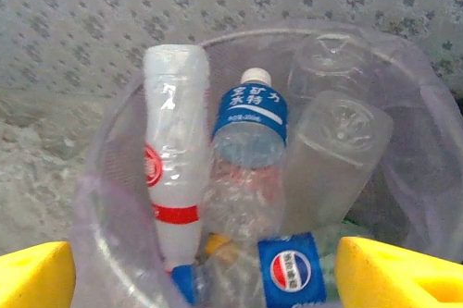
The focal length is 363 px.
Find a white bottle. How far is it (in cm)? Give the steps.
Pixel: (174, 139)
Edges: (175, 44), (180, 264)
Span in pixels = √((180 − 175)² + (264 − 44)²) = 220 px
True span ≈ 17.9 cm
Depth = focal length × true span ÷ span in pixels = 363 × 17.9 ÷ 220 = 29.5 cm
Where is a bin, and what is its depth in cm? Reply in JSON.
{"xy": [450, 177], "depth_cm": 21.5}
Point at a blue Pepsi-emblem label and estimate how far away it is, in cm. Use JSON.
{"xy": [292, 273], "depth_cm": 24.8}
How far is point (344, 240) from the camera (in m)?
0.09
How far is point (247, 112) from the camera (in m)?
0.29
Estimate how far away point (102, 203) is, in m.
0.25
